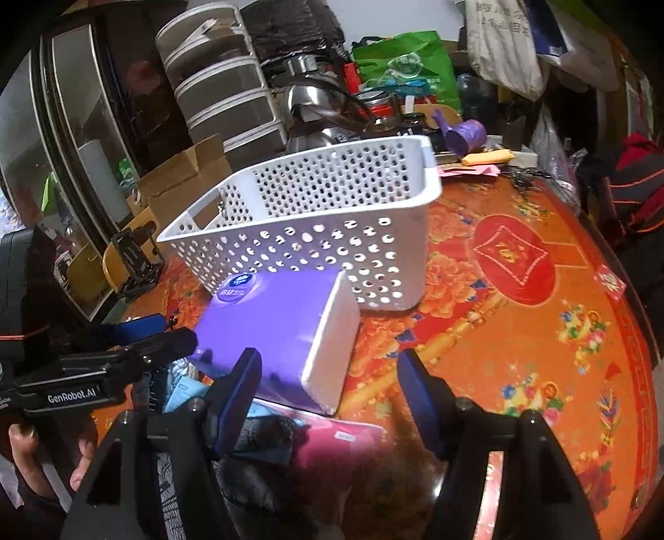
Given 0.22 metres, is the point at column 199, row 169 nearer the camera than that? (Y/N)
N.
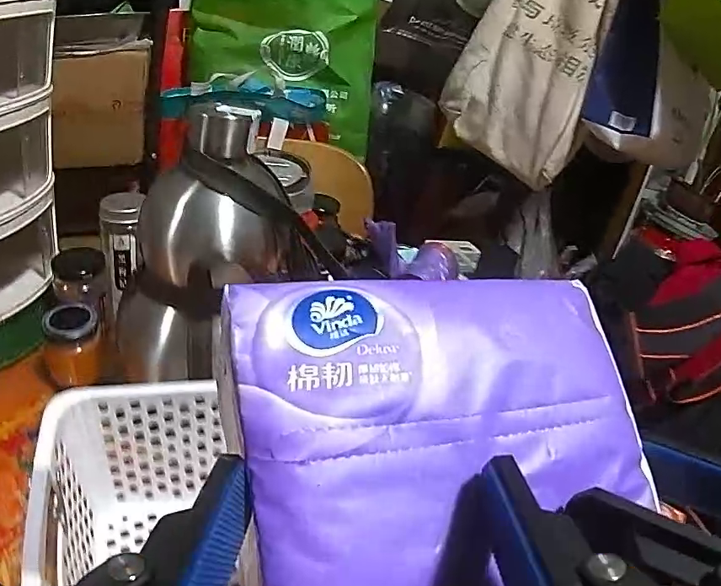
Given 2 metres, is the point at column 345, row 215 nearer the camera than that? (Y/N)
Y.
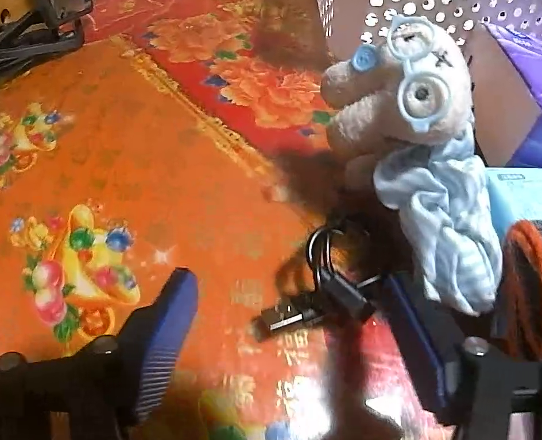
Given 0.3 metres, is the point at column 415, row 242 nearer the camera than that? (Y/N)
Y.
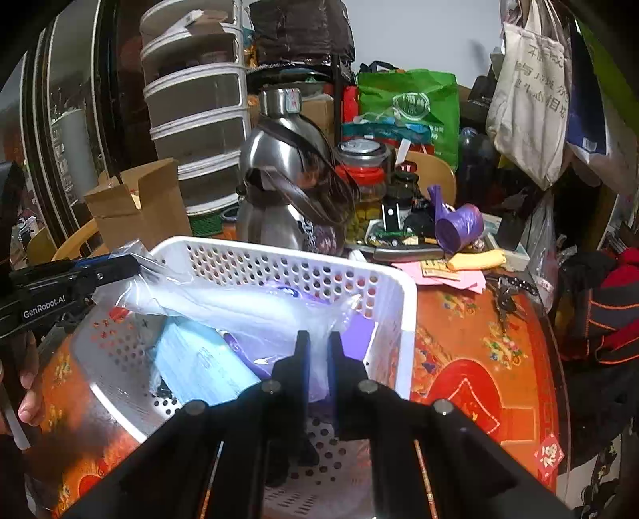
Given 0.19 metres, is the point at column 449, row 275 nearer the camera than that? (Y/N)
N.
